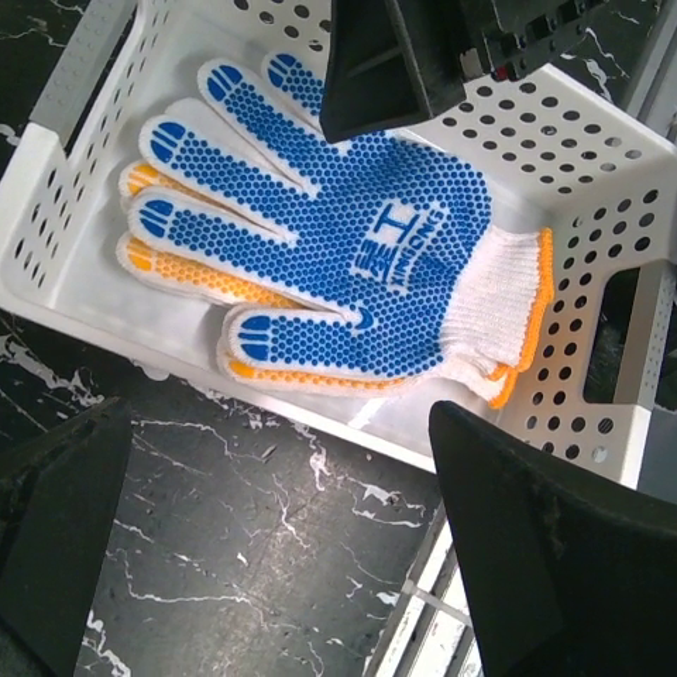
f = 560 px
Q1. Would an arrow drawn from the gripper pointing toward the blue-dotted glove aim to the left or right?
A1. right

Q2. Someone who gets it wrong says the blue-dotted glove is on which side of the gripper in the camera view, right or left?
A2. left

